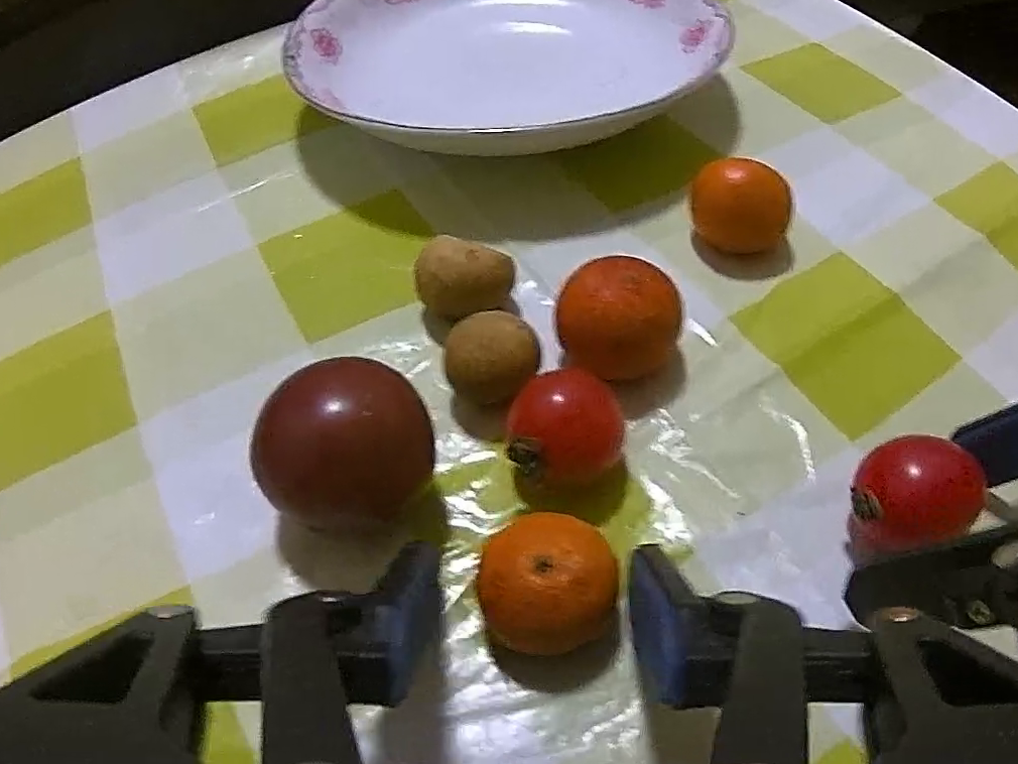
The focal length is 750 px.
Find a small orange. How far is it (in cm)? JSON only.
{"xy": [548, 582], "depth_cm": 14.5}
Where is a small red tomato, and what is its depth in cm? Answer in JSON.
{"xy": [565, 425], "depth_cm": 17.2}
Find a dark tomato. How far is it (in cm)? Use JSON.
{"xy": [342, 443], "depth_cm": 15.3}
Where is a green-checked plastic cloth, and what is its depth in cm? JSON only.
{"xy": [54, 312], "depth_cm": 22.4}
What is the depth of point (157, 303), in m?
0.23
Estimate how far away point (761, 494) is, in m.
0.18
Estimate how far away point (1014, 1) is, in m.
0.63
